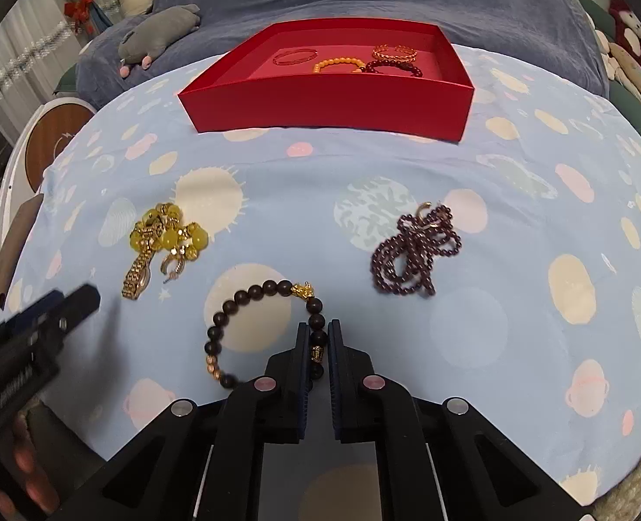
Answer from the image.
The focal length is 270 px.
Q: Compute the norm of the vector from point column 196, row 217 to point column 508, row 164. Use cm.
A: 23.3 cm
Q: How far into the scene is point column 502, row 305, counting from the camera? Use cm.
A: 11.7 cm
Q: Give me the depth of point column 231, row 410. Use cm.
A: 6.3 cm
